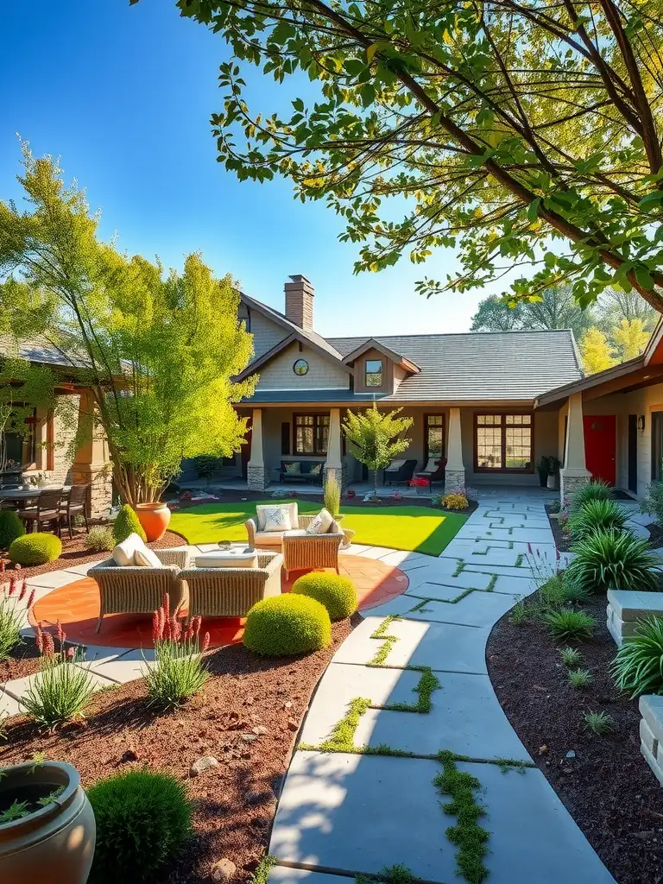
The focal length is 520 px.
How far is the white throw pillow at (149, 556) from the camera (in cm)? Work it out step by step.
Endpoints: (135, 564), (163, 564)
Actual size: about 33.4 cm
Size in the image = 163 - 135 = 28 px
Distance from the camera = focal length * actual size / size in the image = 520 * 33.4 / 28 = 620.3 cm
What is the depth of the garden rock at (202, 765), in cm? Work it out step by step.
Endpoints: (189, 772), (217, 760)
Actual size: about 20.2 cm
Size in the image = sqrt((217 - 189)^2 + (772 - 760)^2) = 30 px
Distance from the camera = focal length * actual size / size in the image = 520 * 20.2 / 30 = 350.1 cm
